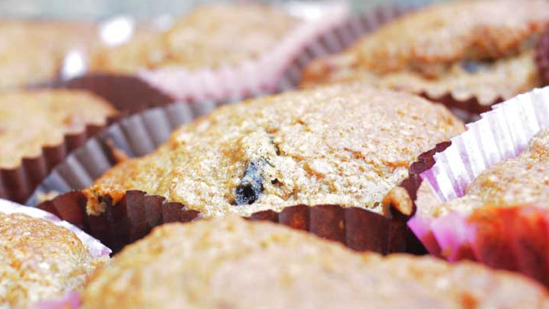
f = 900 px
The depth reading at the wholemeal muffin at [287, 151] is 6.0in.
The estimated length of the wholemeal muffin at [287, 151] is 2.6in.
